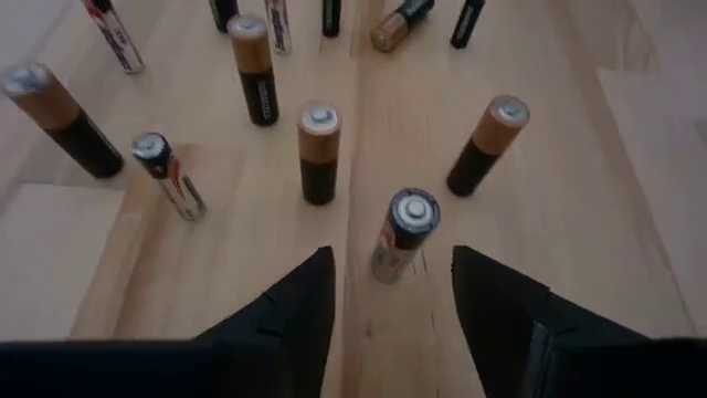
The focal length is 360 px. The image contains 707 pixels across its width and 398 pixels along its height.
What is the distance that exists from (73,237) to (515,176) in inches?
7.48

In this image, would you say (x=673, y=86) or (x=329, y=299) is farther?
(x=673, y=86)

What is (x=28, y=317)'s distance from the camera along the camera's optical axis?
0.123 metres

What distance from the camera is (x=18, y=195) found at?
0.144 m

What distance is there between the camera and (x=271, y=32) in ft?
0.613

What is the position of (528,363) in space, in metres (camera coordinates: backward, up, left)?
(-0.065, -0.030, -0.032)

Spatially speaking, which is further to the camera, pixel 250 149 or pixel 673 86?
pixel 673 86

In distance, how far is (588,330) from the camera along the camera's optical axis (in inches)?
2.30

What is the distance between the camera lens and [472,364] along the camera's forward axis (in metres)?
0.128

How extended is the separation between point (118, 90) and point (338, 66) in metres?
0.110

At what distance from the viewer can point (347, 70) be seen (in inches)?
7.58

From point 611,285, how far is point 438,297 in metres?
0.075

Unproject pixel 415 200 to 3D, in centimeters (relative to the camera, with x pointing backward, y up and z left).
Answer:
(-10.1, 0.0, -1.7)

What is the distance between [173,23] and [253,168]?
0.358ft

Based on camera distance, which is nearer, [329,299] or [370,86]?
[329,299]

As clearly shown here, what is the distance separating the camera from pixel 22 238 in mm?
136

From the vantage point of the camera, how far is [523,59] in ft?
0.687

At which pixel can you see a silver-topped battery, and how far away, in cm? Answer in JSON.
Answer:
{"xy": [401, 231], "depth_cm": 9.9}
